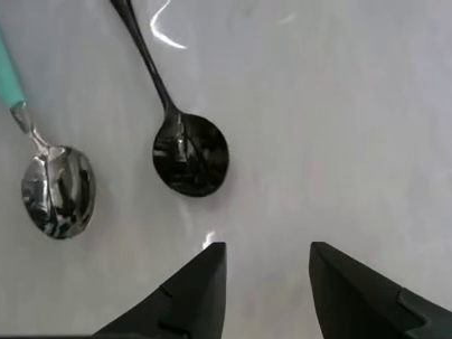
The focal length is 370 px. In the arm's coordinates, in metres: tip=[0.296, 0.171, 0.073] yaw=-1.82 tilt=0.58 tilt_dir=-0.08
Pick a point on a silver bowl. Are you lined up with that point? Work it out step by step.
Silver bowl: at (54, 191)
Going straight down, the gripper lands at: (280, 268)
Error right in the picture ≈ -0.105 m
Error up in the picture ≈ 0.034 m
Picture right, in the arm's axes = (cos(yaw), sin(yaw)) = (cos(-1.82), sin(-1.82)) = (-0.247, -0.969)
Picture up, in the arm's axes = (-sin(yaw), cos(yaw)) = (0.969, -0.247)
Move = error right · picture right + error up · picture up = -0.105 · (-0.247, -0.969) + 0.034 · (0.969, -0.247) = (0.059, 0.093) m
Goal = tip + move = (0.296, 0.171) + (0.059, 0.093) = (0.355, 0.264) m
Distance to move = √(0.059² + 0.093²) = 0.110 m
Lined up (within 0.02 m)? 0.110 ≥ 0.02, so no
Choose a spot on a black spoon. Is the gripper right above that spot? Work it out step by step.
Black spoon: at (189, 151)
Going straight down, the gripper lands at: (280, 268)
Error right in the picture ≈ -0.042 m
Error up in the picture ≈ 0.054 m
Picture right, in the arm's axes = (cos(yaw), sin(yaw)) = (cos(-1.82), sin(-1.82)) = (-0.247, -0.969)
Picture up, in the arm's axes = (-sin(yaw), cos(yaw)) = (0.969, -0.247)
Move = error right · picture right + error up · picture up = -0.042 · (-0.247, -0.969) + 0.054 · (0.969, -0.247) = (0.063, 0.027) m
Goal = tip + move = (0.296, 0.171) + (0.063, 0.027) = (0.359, 0.198) m
Distance to move = √(0.063² + 0.027²) = 0.069 m
Lined up (within 0.02 m)? 0.069 ≥ 0.02, so no
